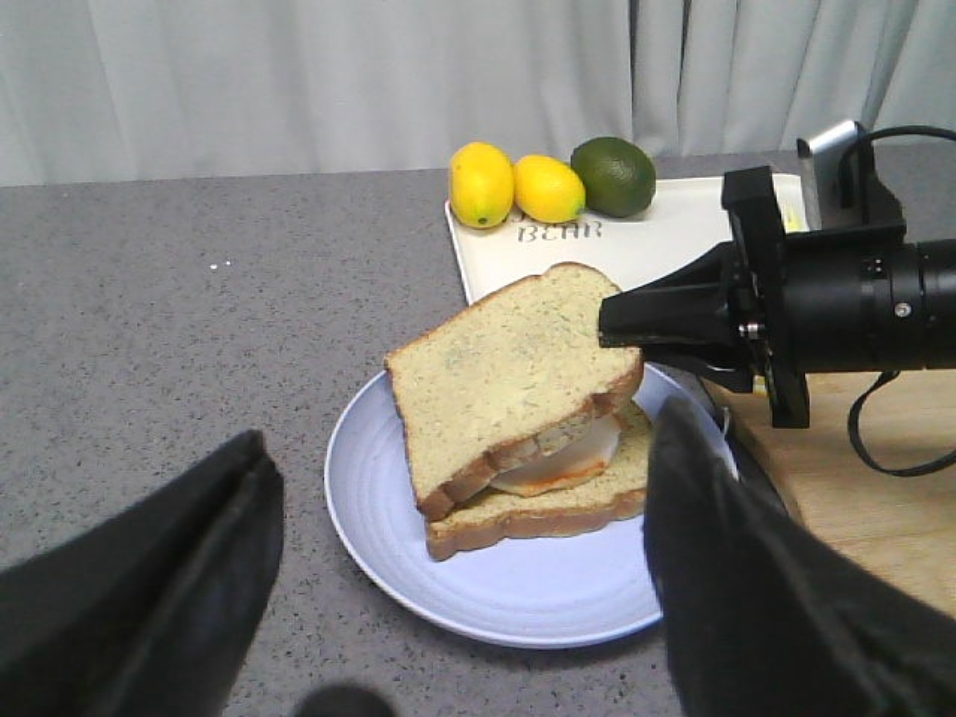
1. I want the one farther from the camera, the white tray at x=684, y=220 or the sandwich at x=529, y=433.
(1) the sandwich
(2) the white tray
2
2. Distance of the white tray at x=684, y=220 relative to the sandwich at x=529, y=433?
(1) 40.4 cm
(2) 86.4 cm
1
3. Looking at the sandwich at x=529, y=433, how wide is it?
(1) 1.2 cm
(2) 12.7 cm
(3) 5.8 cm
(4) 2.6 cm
2
